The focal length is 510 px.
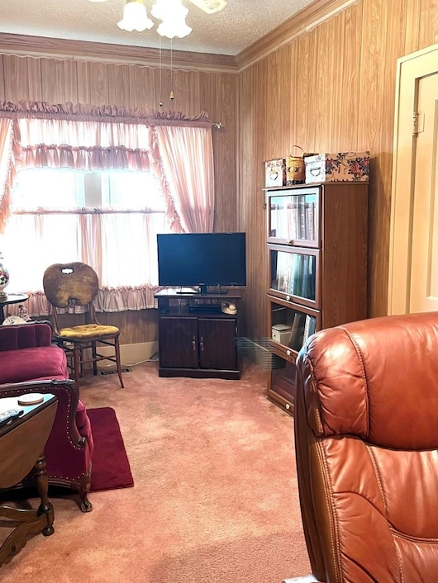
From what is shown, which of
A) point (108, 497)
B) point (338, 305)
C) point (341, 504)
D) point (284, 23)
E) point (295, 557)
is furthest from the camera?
point (284, 23)

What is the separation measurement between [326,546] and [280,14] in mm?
3700

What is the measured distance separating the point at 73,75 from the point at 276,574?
407 cm

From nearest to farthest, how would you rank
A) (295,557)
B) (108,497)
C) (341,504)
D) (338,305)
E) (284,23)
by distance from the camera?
(341,504) → (295,557) → (108,497) → (338,305) → (284,23)

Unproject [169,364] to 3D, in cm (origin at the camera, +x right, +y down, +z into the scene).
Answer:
(-44, 65, 453)

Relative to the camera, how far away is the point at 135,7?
2.58m

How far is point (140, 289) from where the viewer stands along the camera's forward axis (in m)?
4.81

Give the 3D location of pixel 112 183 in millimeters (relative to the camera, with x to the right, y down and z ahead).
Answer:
(-974, -989, 4615)

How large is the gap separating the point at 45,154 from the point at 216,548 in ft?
11.2

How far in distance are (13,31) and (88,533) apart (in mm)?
3824

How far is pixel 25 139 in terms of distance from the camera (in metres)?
4.25

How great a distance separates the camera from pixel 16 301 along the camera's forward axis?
3.97 metres

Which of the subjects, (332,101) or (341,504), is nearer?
(341,504)

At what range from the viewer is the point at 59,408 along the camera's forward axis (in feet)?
8.20

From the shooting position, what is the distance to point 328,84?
3604 mm

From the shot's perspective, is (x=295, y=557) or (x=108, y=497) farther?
(x=108, y=497)

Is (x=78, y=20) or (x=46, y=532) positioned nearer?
(x=46, y=532)

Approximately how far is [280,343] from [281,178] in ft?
4.04

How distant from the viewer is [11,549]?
216cm

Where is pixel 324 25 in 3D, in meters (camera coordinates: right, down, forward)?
(0.75, -1.89, 3.58)

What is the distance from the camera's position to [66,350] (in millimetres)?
4404

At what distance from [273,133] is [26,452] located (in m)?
3.31

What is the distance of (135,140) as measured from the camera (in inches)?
181
